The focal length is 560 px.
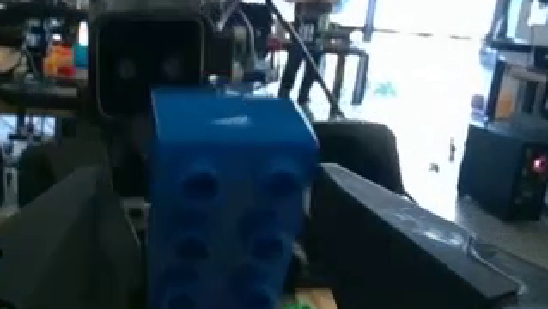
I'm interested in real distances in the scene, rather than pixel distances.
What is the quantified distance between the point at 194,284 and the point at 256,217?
2.2 cm

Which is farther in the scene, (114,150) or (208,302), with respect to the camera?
(114,150)

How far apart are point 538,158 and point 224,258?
3666 mm

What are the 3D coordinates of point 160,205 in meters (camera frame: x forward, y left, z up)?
(0.109, 0.022, -0.010)

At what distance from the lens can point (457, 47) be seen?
490.6 centimetres

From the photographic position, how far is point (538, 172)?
3503mm

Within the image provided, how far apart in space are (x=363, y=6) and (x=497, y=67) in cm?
132.3

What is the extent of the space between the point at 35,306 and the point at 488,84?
438.0 cm

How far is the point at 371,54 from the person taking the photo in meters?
4.917

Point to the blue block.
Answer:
(227, 217)

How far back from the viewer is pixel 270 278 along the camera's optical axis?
0.124 m

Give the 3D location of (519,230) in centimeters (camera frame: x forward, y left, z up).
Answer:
(339.2, -130.3, -40.2)

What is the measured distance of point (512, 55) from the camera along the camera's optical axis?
403.3cm

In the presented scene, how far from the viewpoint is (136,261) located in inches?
5.09

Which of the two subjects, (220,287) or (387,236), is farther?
(220,287)

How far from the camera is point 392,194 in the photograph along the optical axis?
0.099 metres

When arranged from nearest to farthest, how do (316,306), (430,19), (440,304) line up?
(440,304) → (316,306) → (430,19)

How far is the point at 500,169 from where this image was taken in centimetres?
352.5
